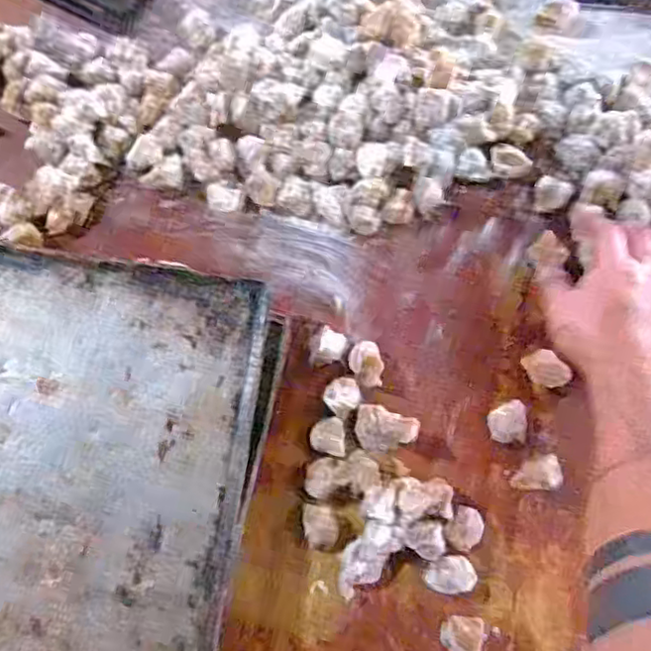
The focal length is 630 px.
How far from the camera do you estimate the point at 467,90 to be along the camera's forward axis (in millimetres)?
615

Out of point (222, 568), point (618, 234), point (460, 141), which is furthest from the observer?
point (460, 141)

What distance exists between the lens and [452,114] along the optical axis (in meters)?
0.605

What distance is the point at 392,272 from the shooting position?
1.976ft

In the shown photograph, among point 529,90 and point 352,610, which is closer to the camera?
point 352,610

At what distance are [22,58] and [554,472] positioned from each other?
0.629m

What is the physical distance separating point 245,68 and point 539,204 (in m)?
0.308

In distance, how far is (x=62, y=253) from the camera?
0.547 metres

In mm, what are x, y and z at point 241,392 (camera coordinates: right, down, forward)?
(-72, 58, 510)

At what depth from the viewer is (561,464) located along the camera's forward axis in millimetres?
541

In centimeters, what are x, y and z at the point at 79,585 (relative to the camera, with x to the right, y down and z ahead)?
(-19.4, 20.5, 47.2)

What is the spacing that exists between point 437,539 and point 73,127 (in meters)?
0.494

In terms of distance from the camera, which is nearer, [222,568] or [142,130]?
[222,568]

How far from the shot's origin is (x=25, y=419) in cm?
50.7

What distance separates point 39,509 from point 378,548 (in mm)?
278

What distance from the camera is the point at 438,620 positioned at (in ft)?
1.656

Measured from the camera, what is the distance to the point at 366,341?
56.5 centimetres

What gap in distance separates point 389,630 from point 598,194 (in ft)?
1.421

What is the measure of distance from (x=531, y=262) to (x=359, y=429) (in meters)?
0.224

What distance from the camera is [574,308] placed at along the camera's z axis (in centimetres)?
53.1

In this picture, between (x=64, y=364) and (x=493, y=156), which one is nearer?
(x=64, y=364)

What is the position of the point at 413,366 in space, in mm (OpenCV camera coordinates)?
(76, 40, 574)

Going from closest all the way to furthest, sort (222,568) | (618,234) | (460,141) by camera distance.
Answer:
1. (222,568)
2. (618,234)
3. (460,141)
